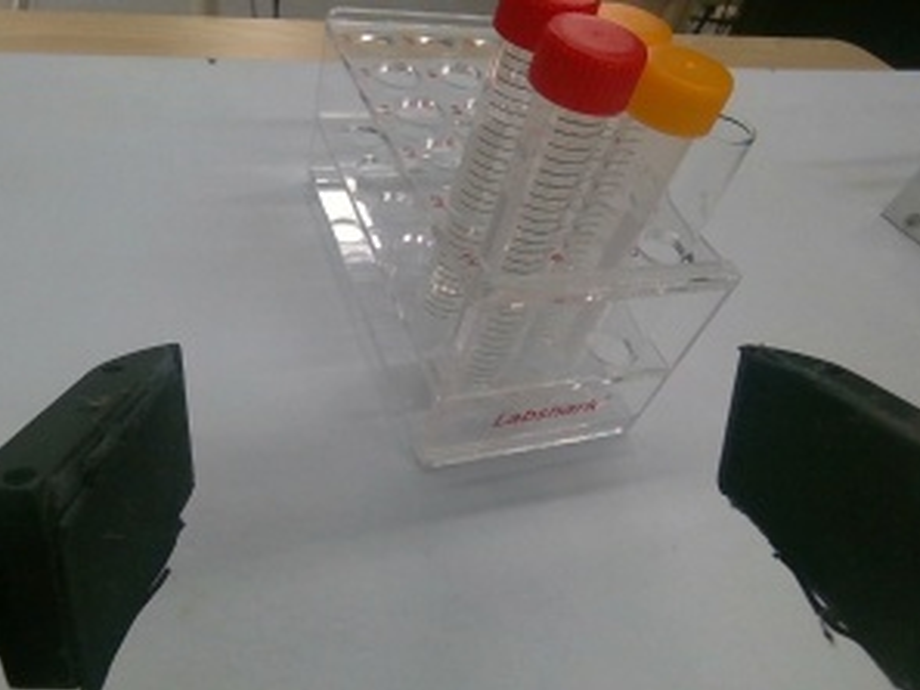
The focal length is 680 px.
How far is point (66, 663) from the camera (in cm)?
6.8
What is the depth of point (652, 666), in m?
0.18
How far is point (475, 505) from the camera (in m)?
0.20
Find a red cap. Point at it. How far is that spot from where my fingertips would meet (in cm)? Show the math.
Where the fingertips would meet: at (446, 383), depth ≈ 11.2 cm
Red cap: at (590, 57), depth ≈ 12.3 cm
Ahead = object depth − fingertip depth = 12.3 − 11.2 = 1.1 cm
Right of the fingertips ≈ 2.7 cm
Down from the fingertips ≈ -6.0 cm
Distance = √(ahead² + right² + down²) = √(1.1² + 2.7² + (-6.0)²) = 6.7 cm
